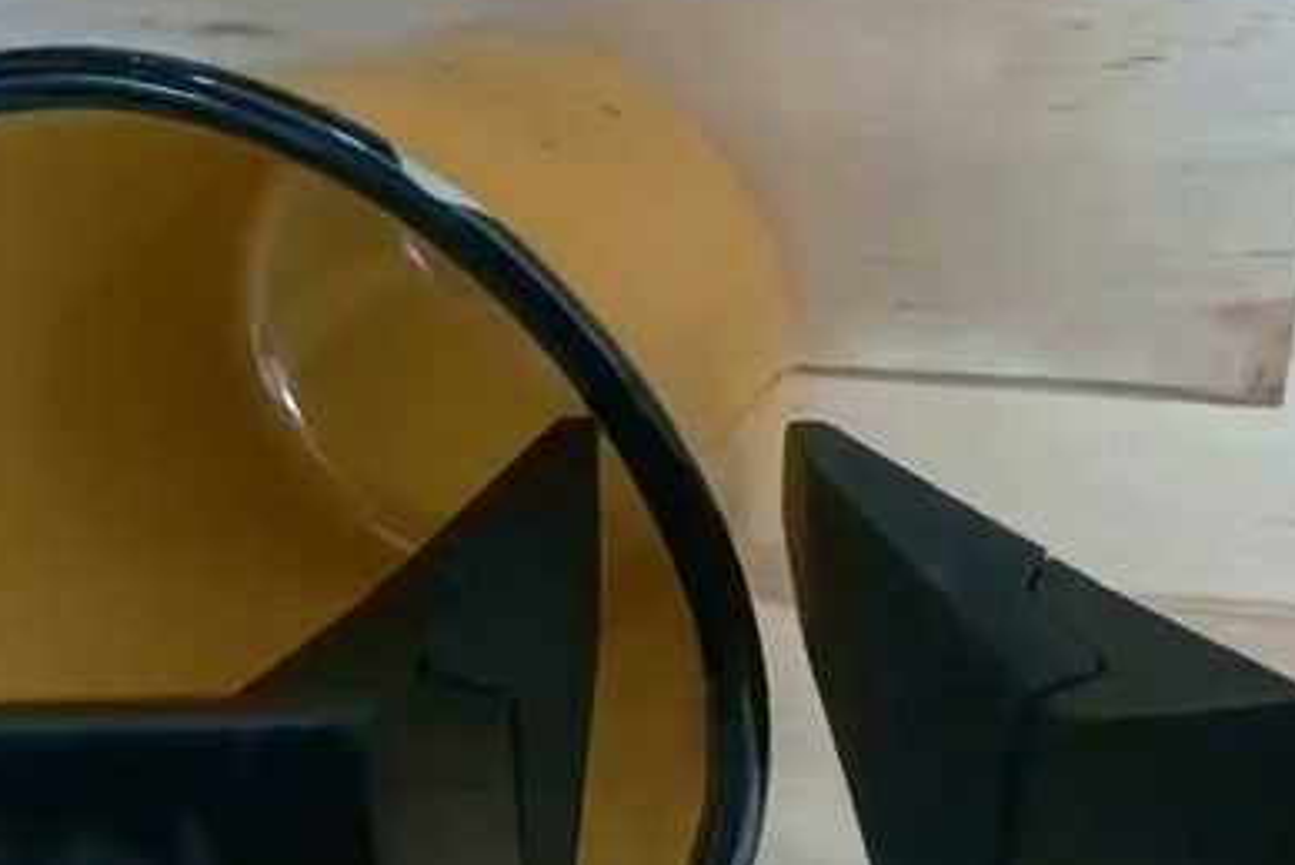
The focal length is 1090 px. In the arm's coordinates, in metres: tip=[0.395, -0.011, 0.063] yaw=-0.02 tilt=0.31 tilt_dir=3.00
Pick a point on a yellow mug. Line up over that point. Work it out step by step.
Yellow mug: at (148, 318)
Going straight down, the gripper lands at: (722, 471)
Offset right in the image ≈ -0.096 m
Offset up in the image ≈ -0.005 m, ignoring height (the point only appears above the landing spot because of the viewpoint)
Image right, in the arm's axes = (cos(yaw), sin(yaw)) = (cos(-0.02), sin(-0.02)) = (1.000, -0.020)
Image up, in the arm's axes = (-sin(yaw), cos(yaw)) = (0.020, 1.000)
Move = offset right × image right + offset up × image up = -0.096 × (1.000, -0.020) + (-0.005) × (0.020, 1.000) = (-0.096, -0.003) m
Goal = tip + move = (0.395, -0.011) + (-0.096, -0.003) = (0.299, -0.014) m
Distance to move = √((-0.096)² + (-0.003)²) = 0.096 m
Lined up to begin with (within 0.02 m)? 0.096 ≥ 0.02, so no
